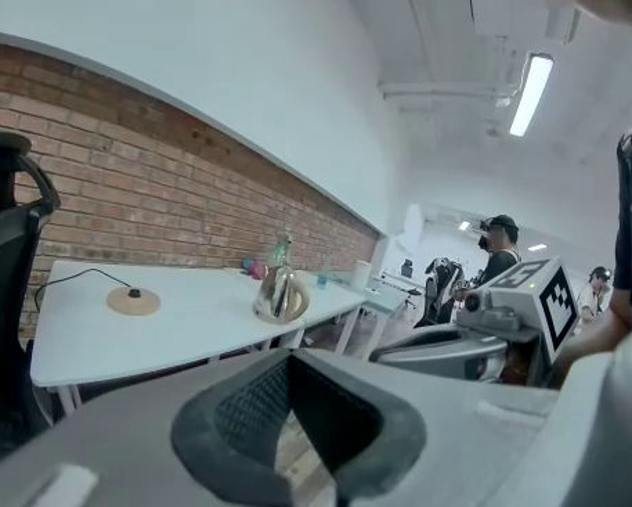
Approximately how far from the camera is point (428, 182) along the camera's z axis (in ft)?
10.88

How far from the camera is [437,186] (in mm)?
3245

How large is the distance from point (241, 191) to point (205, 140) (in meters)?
0.34

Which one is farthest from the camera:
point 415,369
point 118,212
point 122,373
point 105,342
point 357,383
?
point 118,212

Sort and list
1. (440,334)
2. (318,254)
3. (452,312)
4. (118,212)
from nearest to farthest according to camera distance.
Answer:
(440,334) < (118,212) < (318,254) < (452,312)

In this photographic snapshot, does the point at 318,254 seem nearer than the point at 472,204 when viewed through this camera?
Yes

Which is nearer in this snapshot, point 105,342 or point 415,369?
point 415,369

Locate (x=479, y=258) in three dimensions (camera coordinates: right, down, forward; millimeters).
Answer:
(4427, 165, 5001)

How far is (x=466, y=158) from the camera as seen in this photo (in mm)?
2964

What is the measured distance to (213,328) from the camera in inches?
21.53

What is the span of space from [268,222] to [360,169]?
113.5cm

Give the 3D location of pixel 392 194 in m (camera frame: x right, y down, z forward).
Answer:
(1.175, -0.889, 3.073)

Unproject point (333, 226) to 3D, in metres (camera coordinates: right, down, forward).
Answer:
(0.185, -0.272, 2.105)

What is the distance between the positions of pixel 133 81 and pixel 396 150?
121.62 inches

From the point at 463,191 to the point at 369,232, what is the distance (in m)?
1.78

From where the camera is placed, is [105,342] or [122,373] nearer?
[122,373]

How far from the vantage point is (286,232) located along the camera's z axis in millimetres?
1514

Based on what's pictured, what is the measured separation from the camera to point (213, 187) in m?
0.94

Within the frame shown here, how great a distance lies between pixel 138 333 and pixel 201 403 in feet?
1.76

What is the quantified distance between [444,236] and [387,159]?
3.97 meters

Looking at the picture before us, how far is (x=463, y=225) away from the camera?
203.22 inches

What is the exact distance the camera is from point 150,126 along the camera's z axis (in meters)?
0.60

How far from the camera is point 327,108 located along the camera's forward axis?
50.36 inches
